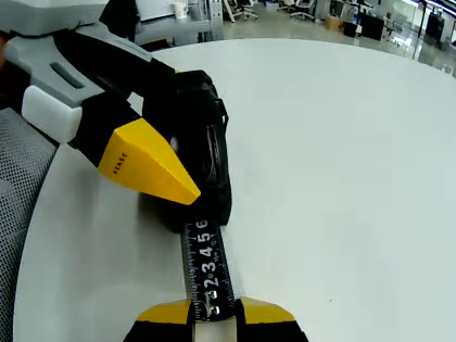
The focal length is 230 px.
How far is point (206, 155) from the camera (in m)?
0.12
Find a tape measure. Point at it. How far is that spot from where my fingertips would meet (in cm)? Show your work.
Where the fingertips would meet: pixel (216, 296), depth: about 12.5 cm
Tape measure: pixel (209, 283), depth: about 12.0 cm
Forward = object depth - fingertip depth = 12.0 - 12.5 = -0.5 cm
Right of the fingertips: about -0.4 cm
Down from the fingertips: about -1.1 cm
Straight-line distance = sqrt(forward^2 + right^2 + down^2) = sqrt((-0.5)^2 + (-0.4)^2 + (-1.1)^2) = 1.3 cm
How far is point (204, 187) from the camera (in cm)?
13.0
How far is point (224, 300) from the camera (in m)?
0.12
